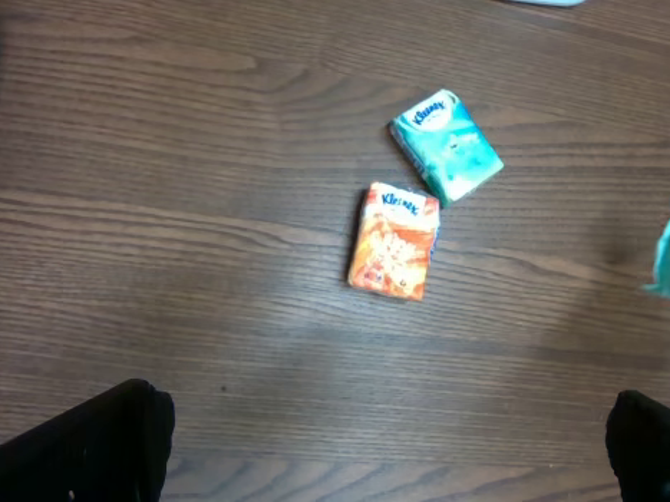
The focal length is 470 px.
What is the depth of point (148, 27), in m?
0.328
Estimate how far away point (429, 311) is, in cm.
34.8
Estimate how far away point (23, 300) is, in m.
0.290
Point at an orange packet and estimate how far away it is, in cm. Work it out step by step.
Location: (399, 224)
Opposite edges: (383, 292), (407, 190)
Size in the image = √((407 - 383)² + (292 - 190)²) = 105 px
Actual size ≈ 7.2 cm
Distance = focal length × actual size / size in the image = 470 × 7.2 / 105 = 32.2 cm
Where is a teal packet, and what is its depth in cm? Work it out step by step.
Location: (436, 134)
Opposite edges: (418, 105), (473, 188)
Size in the image = √((473 - 418)² + (188 - 105)²) = 100 px
Actual size ≈ 7.4 cm
Distance = focal length × actual size / size in the image = 470 × 7.4 / 100 = 34.8 cm
